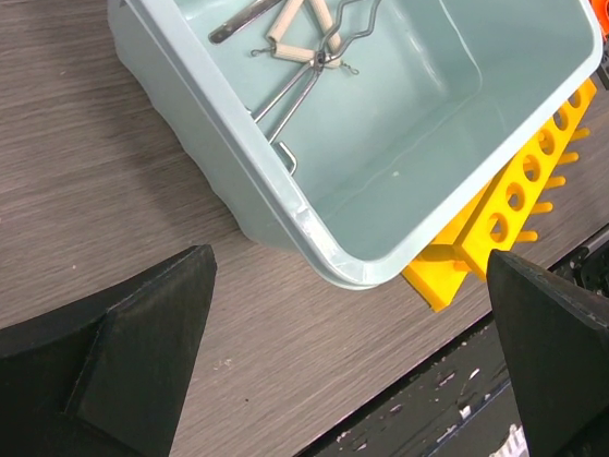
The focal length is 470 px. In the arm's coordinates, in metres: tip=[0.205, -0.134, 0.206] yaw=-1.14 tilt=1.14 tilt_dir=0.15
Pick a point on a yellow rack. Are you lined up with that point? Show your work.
Yellow rack: at (484, 228)
Going straight down, the gripper lands at: (200, 271)
Offset right in the image ≈ 0.173 m
Offset up in the image ≈ 0.031 m
Image right, in the arm's axes = (cos(yaw), sin(yaw)) = (cos(-1.14), sin(-1.14)) = (0.418, -0.909)
Image up, in the arm's axes = (-sin(yaw), cos(yaw)) = (0.909, 0.418)
Move = offset right × image right + offset up × image up = 0.173 × (0.418, -0.909) + 0.031 × (0.909, 0.418) = (0.100, -0.144) m
Target = tip + move = (0.205, -0.134) + (0.100, -0.144) = (0.305, -0.278) m
Distance to move = √(0.100² + (-0.144)²) = 0.175 m
Lined up (within 0.02 m)? 0.175 ≥ 0.02, so no
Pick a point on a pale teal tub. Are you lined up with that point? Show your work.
Pale teal tub: at (480, 52)
Going straight down, the gripper lands at: (200, 271)
Offset right in the image ≈ 0.214 m
Offset up in the image ≈ 0.190 m
Image right, in the arm's axes = (cos(yaw), sin(yaw)) = (cos(-1.14), sin(-1.14)) = (0.418, -0.909)
Image up, in the arm's axes = (-sin(yaw), cos(yaw)) = (0.909, 0.418)
Move = offset right × image right + offset up × image up = 0.214 × (0.418, -0.909) + 0.190 × (0.909, 0.418) = (0.262, -0.115) m
Target = tip + move = (0.205, -0.134) + (0.262, -0.115) = (0.467, -0.249) m
Distance to move = √(0.262² + (-0.115)²) = 0.286 m
Lined up (within 0.02 m)? 0.286 ≥ 0.02, so no
